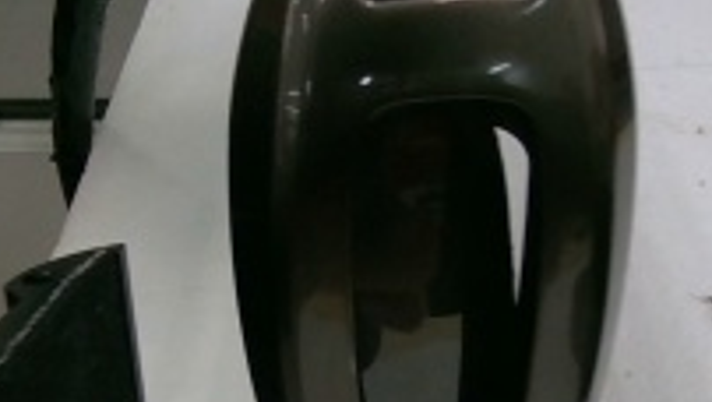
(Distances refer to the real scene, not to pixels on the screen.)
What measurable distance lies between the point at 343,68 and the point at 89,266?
1.65 inches

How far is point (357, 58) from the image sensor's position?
7.2cm

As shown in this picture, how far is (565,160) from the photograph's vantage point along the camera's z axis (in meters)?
0.07

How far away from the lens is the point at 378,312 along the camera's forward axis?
0.278ft

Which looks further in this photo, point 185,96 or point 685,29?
point 685,29

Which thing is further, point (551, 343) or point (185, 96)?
point (185, 96)

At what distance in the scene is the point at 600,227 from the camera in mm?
79

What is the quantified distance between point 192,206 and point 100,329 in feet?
0.83

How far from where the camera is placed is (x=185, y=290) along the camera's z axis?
300mm

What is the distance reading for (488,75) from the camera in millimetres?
73

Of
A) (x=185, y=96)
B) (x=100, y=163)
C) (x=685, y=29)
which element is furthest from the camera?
(x=685, y=29)

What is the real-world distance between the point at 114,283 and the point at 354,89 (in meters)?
0.04

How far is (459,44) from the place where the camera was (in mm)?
73

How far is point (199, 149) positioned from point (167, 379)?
13.9 centimetres

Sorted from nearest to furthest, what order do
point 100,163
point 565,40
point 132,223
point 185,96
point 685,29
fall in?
point 565,40 < point 132,223 < point 100,163 < point 185,96 < point 685,29

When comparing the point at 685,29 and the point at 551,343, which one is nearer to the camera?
the point at 551,343

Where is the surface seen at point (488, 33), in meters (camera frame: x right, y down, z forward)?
(0.013, -0.016, 0.073)

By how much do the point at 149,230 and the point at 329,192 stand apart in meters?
0.27

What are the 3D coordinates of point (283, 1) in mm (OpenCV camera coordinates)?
(-7, -19, 75)

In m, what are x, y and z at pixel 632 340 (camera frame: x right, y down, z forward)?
(0.101, 0.051, 0.272)

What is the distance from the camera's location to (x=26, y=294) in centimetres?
8.6

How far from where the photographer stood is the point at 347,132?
0.07 metres
